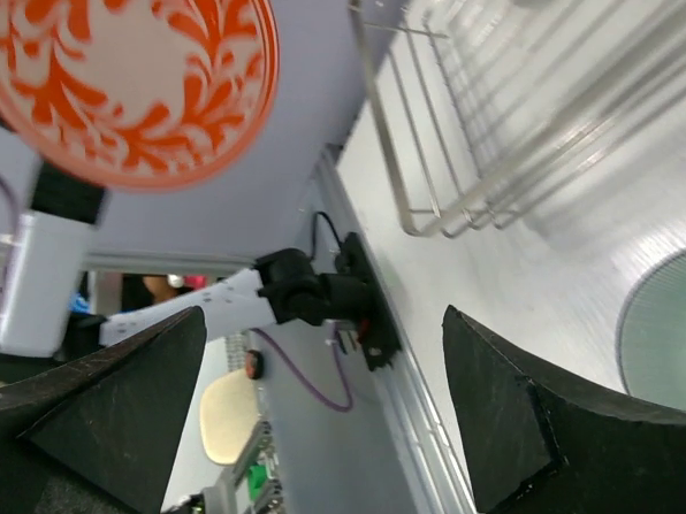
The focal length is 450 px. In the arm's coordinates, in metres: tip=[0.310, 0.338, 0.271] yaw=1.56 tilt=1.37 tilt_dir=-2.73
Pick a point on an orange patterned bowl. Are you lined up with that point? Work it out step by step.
Orange patterned bowl: pixel (140, 89)
Spot straight below the gripper: right of the picture
Offset right in the picture ≈ -0.066 m
Offset up in the picture ≈ 0.107 m
Picture right, in the arm's axes = (cos(yaw), sin(yaw)) = (cos(1.56), sin(1.56)) = (0.011, 1.000)
Picture up, in the arm's axes = (-sin(yaw), cos(yaw)) = (-1.000, 0.011)
Move = offset right · picture right + offset up · picture up = -0.066 · (0.011, 1.000) + 0.107 · (-1.000, 0.011) = (-0.108, -0.065) m
Target = tip + move = (0.310, 0.338) + (-0.108, -0.065) = (0.202, 0.273) m
Length of the move = √((-0.108)² + (-0.065)²) = 0.126 m
Lined up (within 0.02 m)? 0.126 ≥ 0.02, so no
